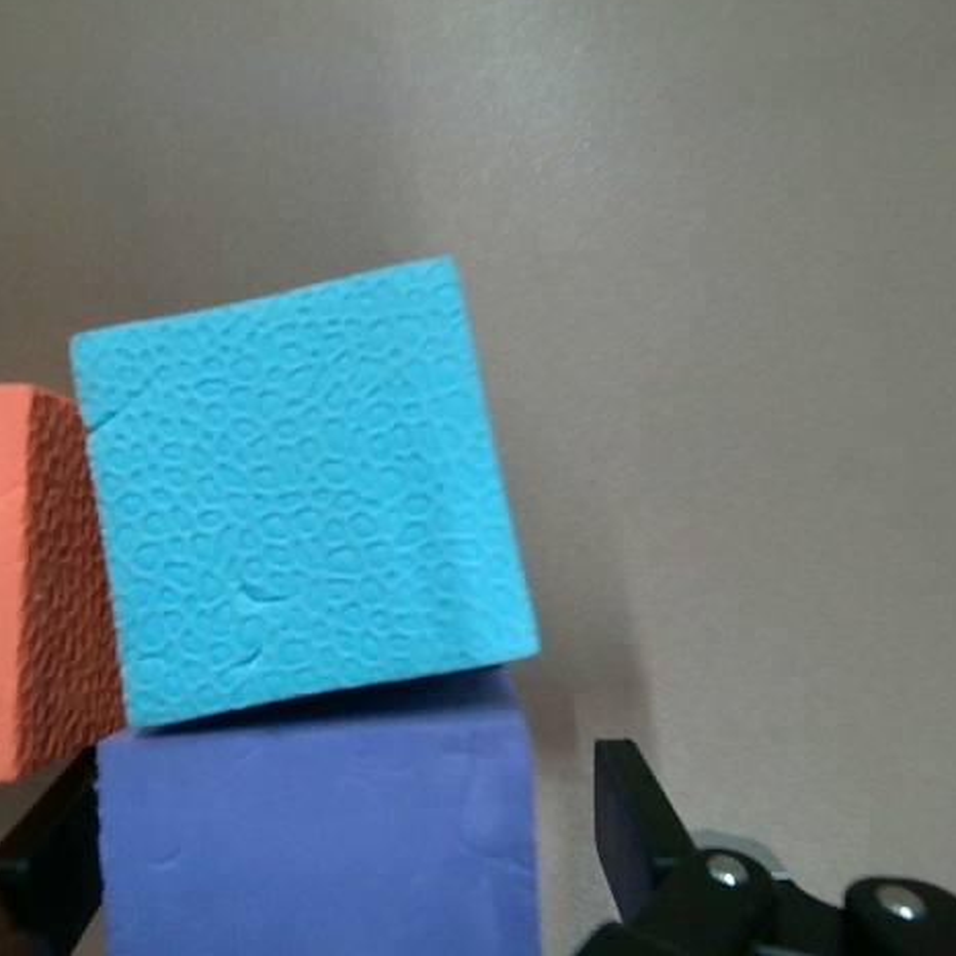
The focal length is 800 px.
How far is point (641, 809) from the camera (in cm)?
12.2
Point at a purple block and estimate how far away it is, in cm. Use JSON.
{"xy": [357, 821], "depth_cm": 10.9}
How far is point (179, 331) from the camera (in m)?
0.117
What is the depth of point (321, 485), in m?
0.113
